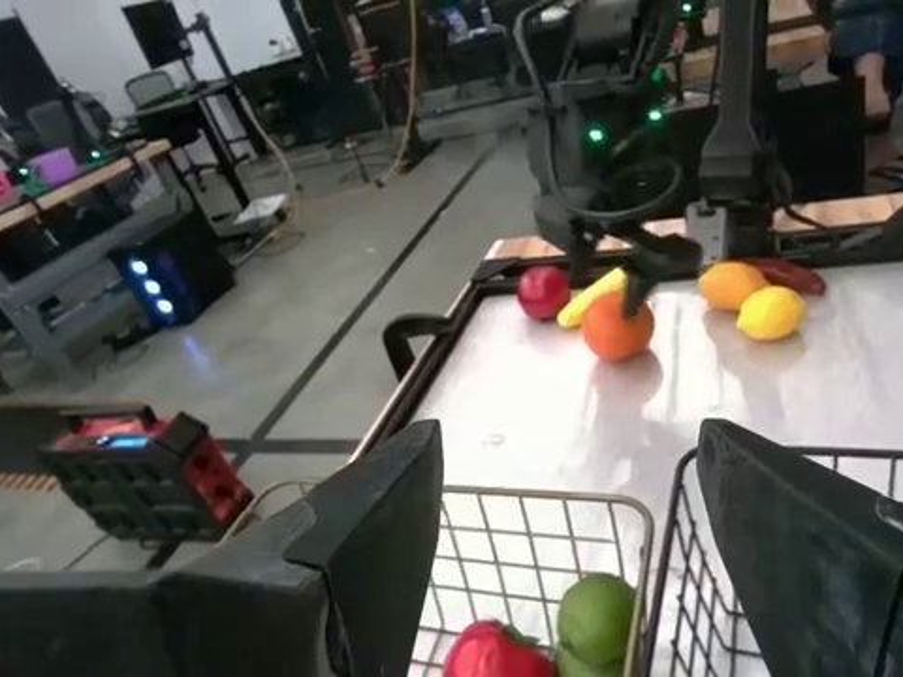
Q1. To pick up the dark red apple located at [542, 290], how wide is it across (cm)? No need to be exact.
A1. 6 cm

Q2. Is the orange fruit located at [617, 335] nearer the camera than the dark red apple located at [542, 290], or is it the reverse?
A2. the orange fruit

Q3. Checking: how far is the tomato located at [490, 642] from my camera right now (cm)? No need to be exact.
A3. 36 cm

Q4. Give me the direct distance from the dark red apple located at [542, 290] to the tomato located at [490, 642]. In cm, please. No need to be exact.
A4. 46 cm

